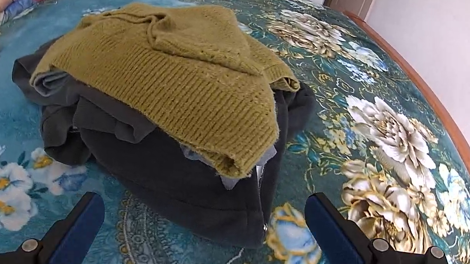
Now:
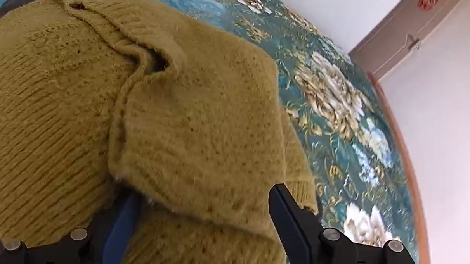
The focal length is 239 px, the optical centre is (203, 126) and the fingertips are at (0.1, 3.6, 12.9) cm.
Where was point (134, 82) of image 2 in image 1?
[152, 25]
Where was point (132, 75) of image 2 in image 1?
[150, 24]
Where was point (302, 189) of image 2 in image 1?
[278, 69]
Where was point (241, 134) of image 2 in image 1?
[214, 36]
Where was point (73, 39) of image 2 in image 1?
[115, 23]
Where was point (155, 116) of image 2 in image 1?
[167, 32]
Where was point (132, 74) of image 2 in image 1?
[150, 24]
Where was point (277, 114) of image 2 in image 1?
[233, 31]
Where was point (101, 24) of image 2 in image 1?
[125, 16]
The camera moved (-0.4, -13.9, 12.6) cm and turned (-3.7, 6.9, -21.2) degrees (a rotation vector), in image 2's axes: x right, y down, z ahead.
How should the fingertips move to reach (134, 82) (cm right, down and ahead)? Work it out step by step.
Same point in image 1: (152, 25)
Lens distortion: too large to triangulate
Depth ≈ 14.3 cm
Right of the camera ≈ -4.3 cm
Down from the camera ≈ -2.7 cm
From the fingertips = (right, down, depth) − fingertips = (-4.3, -2.7, 14.3) − (0.1, 3.6, 12.9) = (-4.4, -6.3, 1.4) cm
Would closing now pinch that exact spot? no
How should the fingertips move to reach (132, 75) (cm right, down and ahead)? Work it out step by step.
Same point in image 1: (150, 24)
Lens distortion: too large to triangulate
Depth ≈ 14.4 cm
Right of the camera ≈ -4.5 cm
Down from the camera ≈ -3.2 cm
From the fingertips = (right, down, depth) − fingertips = (-4.5, -3.2, 14.4) − (0.1, 3.6, 12.9) = (-4.6, -6.8, 1.5) cm
Would closing now pinch that exact spot? no
